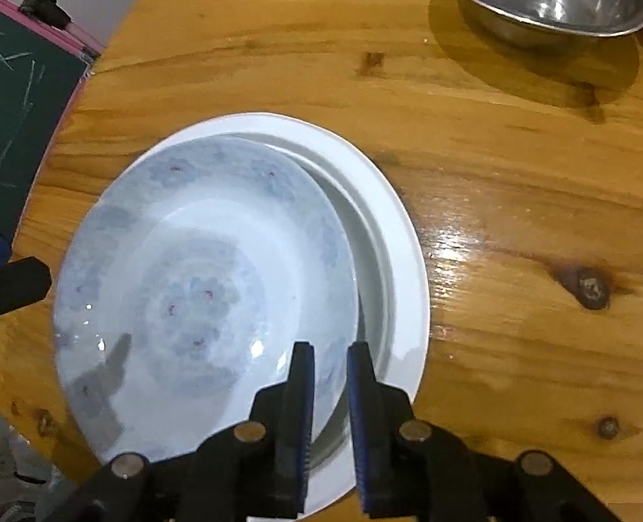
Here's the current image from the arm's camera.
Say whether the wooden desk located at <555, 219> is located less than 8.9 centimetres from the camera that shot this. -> No
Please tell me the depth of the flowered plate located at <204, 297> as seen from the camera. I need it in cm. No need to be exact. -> 20
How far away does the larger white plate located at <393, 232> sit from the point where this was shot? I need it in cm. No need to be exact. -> 18
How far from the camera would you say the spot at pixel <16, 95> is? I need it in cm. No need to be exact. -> 45
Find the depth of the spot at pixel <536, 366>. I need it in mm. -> 161
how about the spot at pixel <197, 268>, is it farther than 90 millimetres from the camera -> Yes
